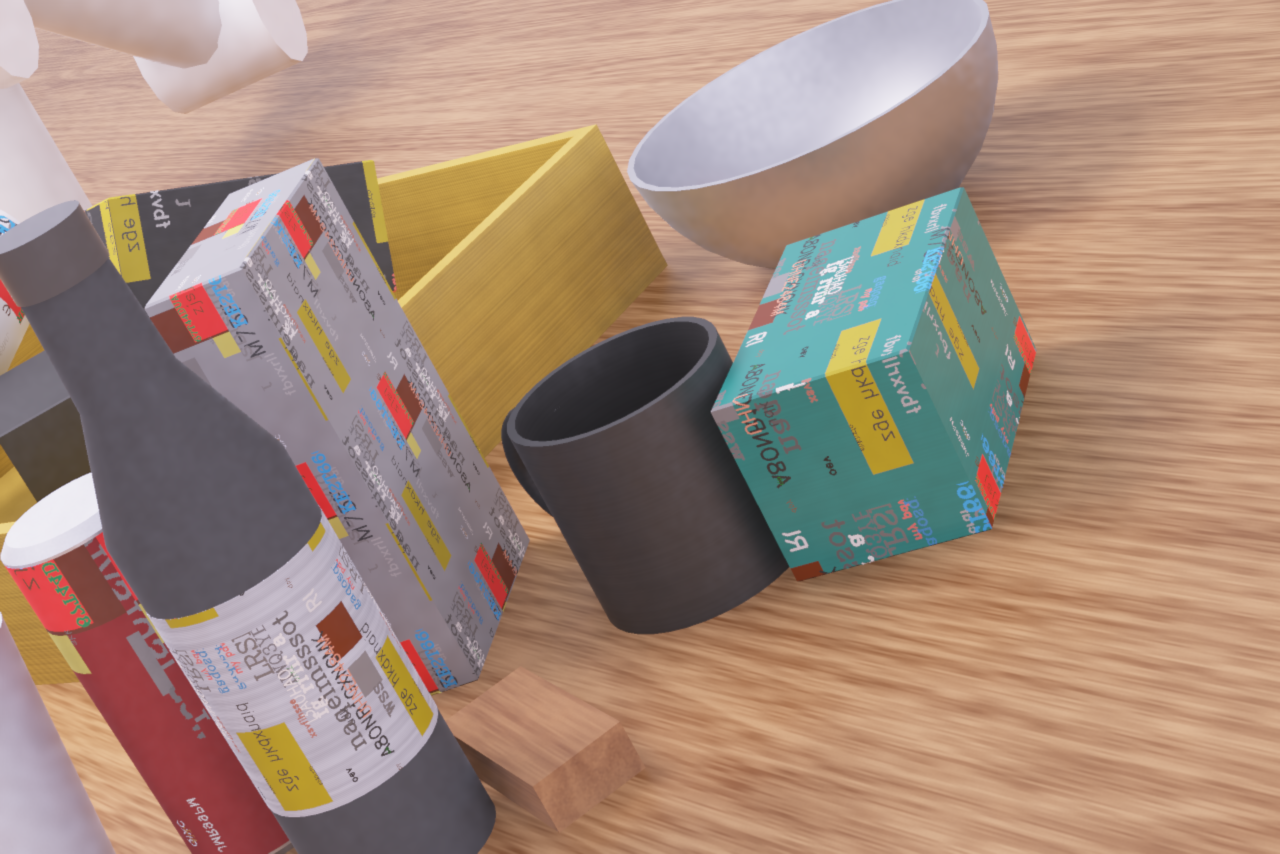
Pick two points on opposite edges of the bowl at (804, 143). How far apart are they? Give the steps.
Physical size: about 15.4 cm
Endpoints: (654, 210), (997, 58)
Size in pixels = sqrt((997 - 654)^2 + (210 - 58)^2) = 375 px
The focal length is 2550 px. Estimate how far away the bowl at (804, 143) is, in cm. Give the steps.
Depth = focal length * physical size / size in pixels = 2550 * 15.4 / 375 = 104.7 cm
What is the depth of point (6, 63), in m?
1.45
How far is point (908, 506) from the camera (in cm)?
81.7
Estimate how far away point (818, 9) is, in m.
1.43
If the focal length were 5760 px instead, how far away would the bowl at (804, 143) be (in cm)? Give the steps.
Depth = focal length * physical size / size in pixels = 5760 * 15.4 / 375 = 236.5 cm
